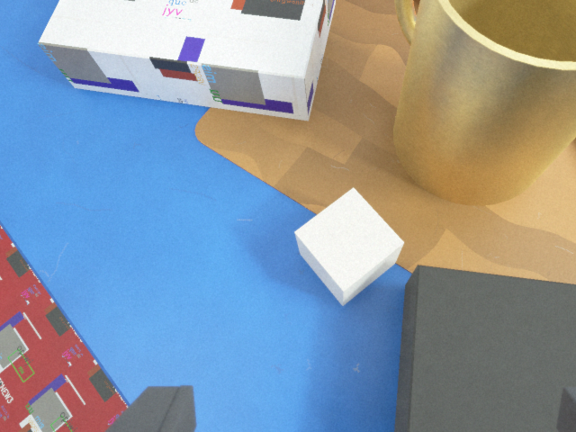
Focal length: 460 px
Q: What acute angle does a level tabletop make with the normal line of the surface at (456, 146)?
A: 0°
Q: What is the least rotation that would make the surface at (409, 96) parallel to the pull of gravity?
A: 0°
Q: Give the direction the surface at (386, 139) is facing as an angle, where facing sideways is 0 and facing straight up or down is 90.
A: 90°
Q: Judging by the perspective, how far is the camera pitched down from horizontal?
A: 68°
